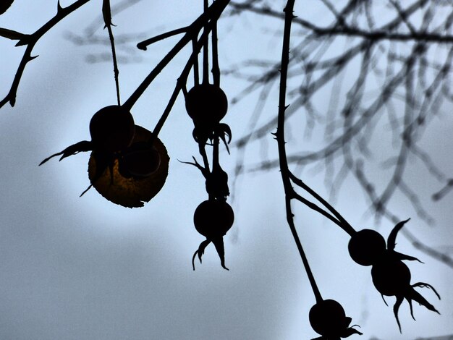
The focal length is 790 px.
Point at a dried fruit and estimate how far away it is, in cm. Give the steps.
Position in the image: (132, 183)
Edges: (95, 189), (168, 160)
Apparent size = sqrt((168 - 95)^2 + (189 - 160)^2) = 79 px
True size: about 2.5 cm
Distance = focal length * true size / apparent size = 790 * 2.5 / 79 = 25.0 cm
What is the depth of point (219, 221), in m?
0.26
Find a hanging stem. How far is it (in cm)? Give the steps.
Position in the image: (215, 56)
Edges: (214, 22), (217, 85)
Apparent size = sqrt((217 - 214)^2 + (85 - 22)^2) = 63 px
True size: about 2.1 cm
Distance = focal length * true size / apparent size = 790 * 2.1 / 63 = 26.3 cm
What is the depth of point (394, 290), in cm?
24.1
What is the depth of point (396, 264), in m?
0.24
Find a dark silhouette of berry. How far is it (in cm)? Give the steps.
Position in the image: (112, 129)
Edges: (95, 149), (125, 110)
Apparent size = sqrt((125 - 95)^2 + (149 - 110)^2) = 49 px
True size: about 1.4 cm
Distance = focal length * true size / apparent size = 790 * 1.4 / 49 = 22.6 cm
